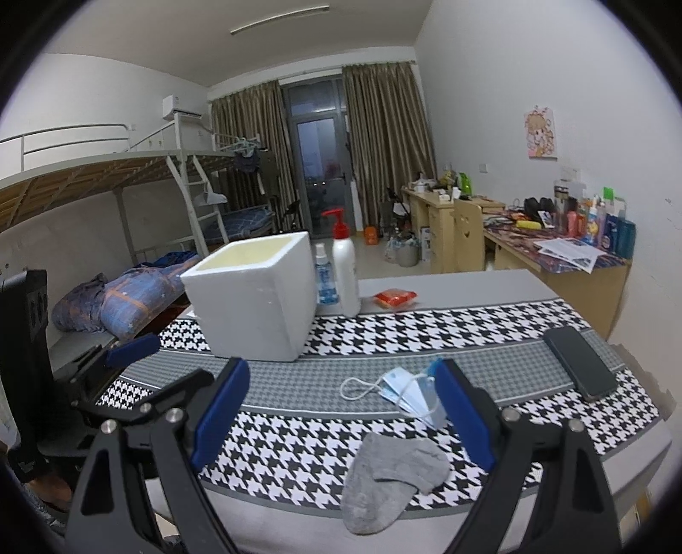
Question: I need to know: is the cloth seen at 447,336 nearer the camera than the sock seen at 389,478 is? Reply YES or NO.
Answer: NO

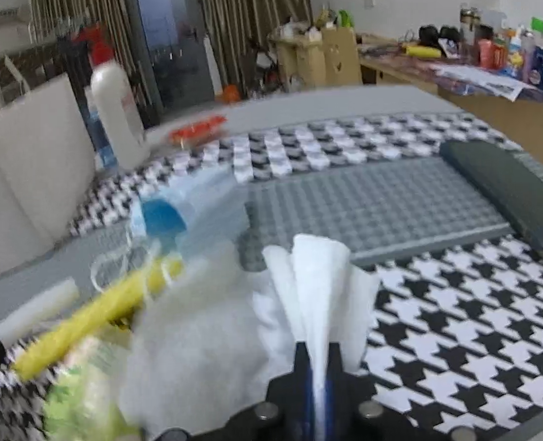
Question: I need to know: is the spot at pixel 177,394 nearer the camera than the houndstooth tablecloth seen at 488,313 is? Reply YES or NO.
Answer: YES

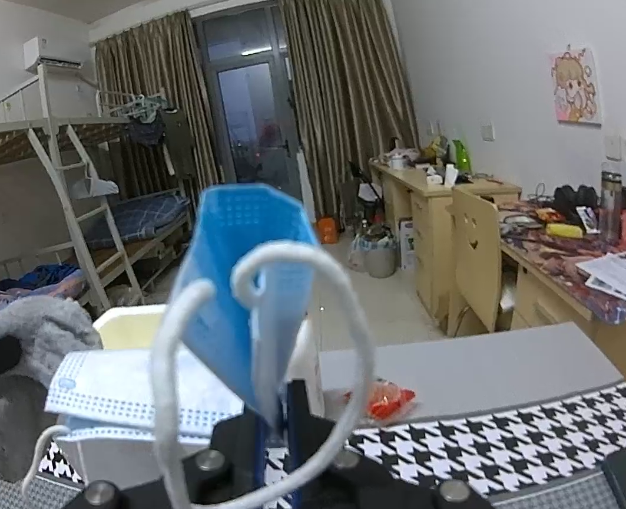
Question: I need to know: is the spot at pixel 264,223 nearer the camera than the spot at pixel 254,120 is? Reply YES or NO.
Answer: YES

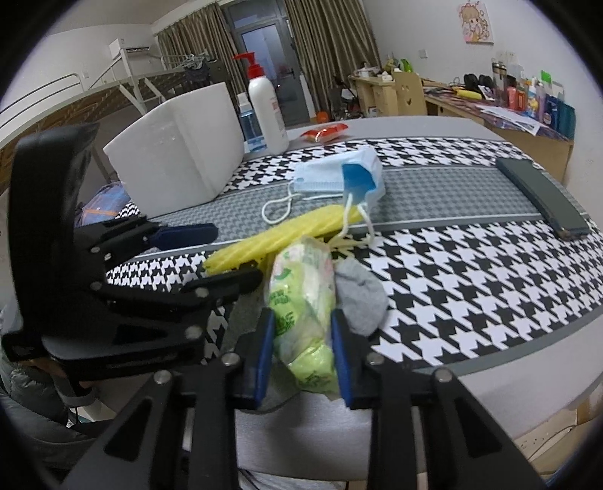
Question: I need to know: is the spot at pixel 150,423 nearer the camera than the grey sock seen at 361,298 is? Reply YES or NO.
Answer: YES

